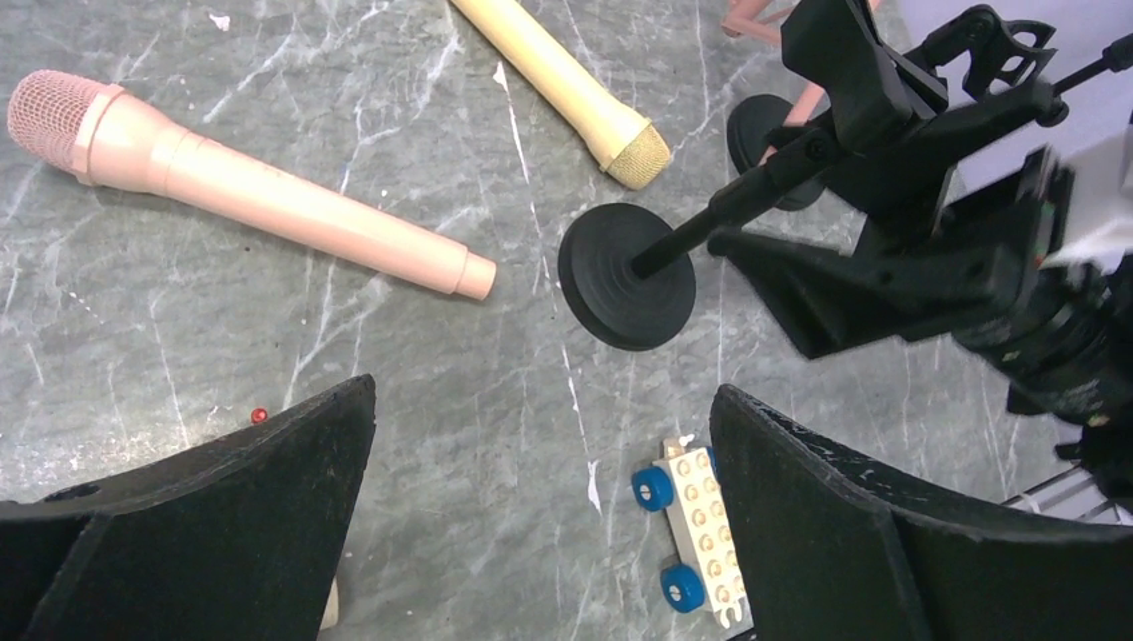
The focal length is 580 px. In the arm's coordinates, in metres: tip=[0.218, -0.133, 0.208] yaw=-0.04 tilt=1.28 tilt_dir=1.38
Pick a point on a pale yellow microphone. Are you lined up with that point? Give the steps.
Pale yellow microphone: pixel (627, 147)
Where the gripper would land if it went straight down: (386, 466)
Gap right in the image ~ 0.129 m
Gap up in the image ~ 0.221 m
Image right, in the arm's axes = (cos(yaw), sin(yaw)) = (cos(-0.04), sin(-0.04)) = (0.999, -0.040)
Image up, in the arm's axes = (-sin(yaw), cos(yaw)) = (0.040, 0.999)
Move = gap right * image right + gap up * image up = 0.129 * (0.999, -0.040) + 0.221 * (0.040, 0.999) = (0.138, 0.216) m
Target = tip + move = (0.218, -0.133) + (0.138, 0.216) = (0.356, 0.083) m
Length of the move = sqrt(0.138**2 + 0.216**2) = 0.256 m
Lined up (within 0.02 m)? 0.256 >= 0.02, so no
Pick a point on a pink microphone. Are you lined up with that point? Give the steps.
Pink microphone: pixel (80, 123)
Where the gripper would land if it went straight down: (386, 466)
Gap right in the image ~ -0.158 m
Gap up in the image ~ 0.133 m
Image right, in the arm's axes = (cos(yaw), sin(yaw)) = (cos(-0.04), sin(-0.04)) = (0.999, -0.040)
Image up, in the arm's axes = (-sin(yaw), cos(yaw)) = (0.040, 0.999)
Move = gap right * image right + gap up * image up = -0.158 * (0.999, -0.040) + 0.133 * (0.040, 0.999) = (-0.153, 0.139) m
Target = tip + move = (0.218, -0.133) + (-0.153, 0.139) = (0.065, 0.006) m
Length of the move = sqrt((-0.153)**2 + 0.139**2) = 0.207 m
Lined up (within 0.02 m)? 0.207 >= 0.02, so no
